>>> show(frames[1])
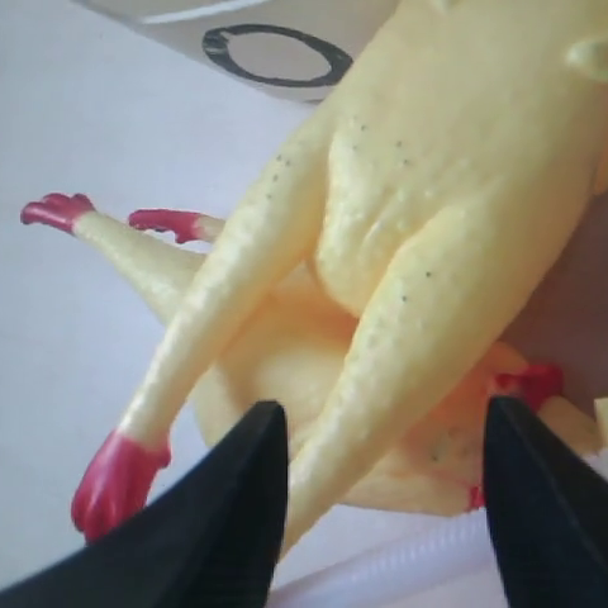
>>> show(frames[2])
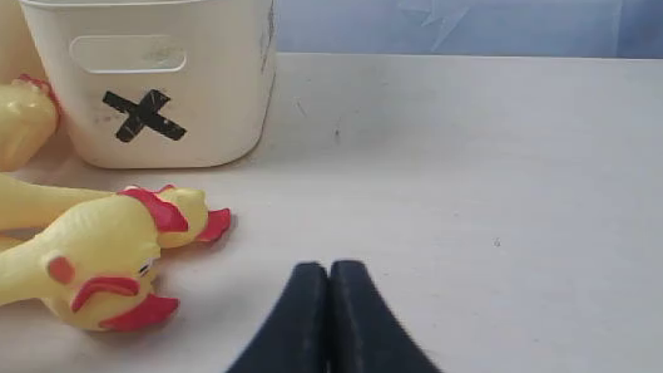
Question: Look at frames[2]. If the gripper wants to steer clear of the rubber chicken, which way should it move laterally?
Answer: Right

